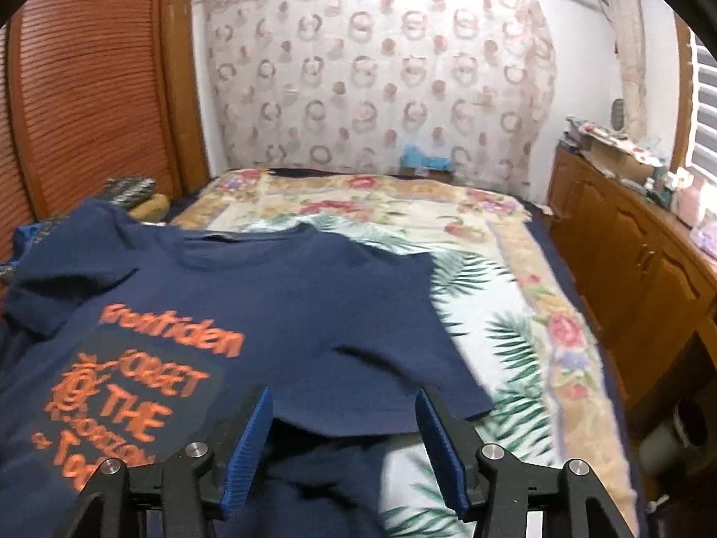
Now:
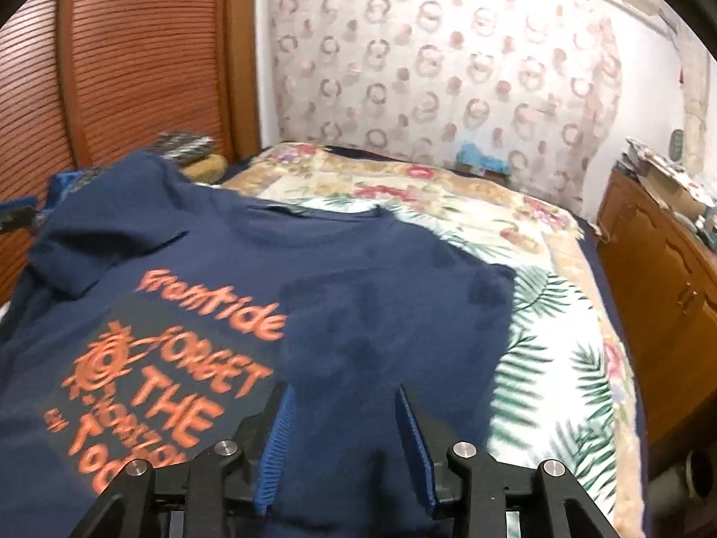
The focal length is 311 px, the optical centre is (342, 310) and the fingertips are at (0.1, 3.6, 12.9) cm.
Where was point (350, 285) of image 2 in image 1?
[277, 295]
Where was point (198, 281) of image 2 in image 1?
[148, 309]
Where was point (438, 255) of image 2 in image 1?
[351, 258]
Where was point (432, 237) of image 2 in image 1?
[345, 241]
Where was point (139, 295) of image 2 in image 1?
[101, 327]
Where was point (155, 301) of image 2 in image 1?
[115, 331]
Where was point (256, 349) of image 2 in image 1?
[196, 358]
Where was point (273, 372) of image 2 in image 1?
[210, 375]
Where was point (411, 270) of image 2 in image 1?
[328, 274]
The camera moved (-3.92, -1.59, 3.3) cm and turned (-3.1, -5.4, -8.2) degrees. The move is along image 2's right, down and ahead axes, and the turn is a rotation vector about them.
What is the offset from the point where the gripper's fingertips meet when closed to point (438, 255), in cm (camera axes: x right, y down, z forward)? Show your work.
In image 1: (351, 258)
Lens distortion: too large to triangulate
Depth by eye ≈ 26.9 cm
Right of the camera ≈ 8.6 cm
Down from the camera ≈ -4.9 cm
From the fingertips = (right, down, depth) - fingertips = (8.6, -4.9, 26.9) - (0.1, 3.6, 12.9) = (8.5, -8.5, 14.0) cm
Would closing now pinch that exact spot? no
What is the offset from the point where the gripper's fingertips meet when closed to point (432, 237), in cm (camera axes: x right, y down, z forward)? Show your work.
In image 1: (345, 241)
Lens distortion: too large to triangulate
Depth by eye ≈ 28.2 cm
Right of the camera ≈ 8.5 cm
Down from the camera ≈ -7.0 cm
From the fingertips = (right, down, depth) - fingertips = (8.5, -7.0, 28.2) - (0.1, 3.6, 12.9) = (8.4, -10.6, 15.3) cm
Would closing now pinch that exact spot? no
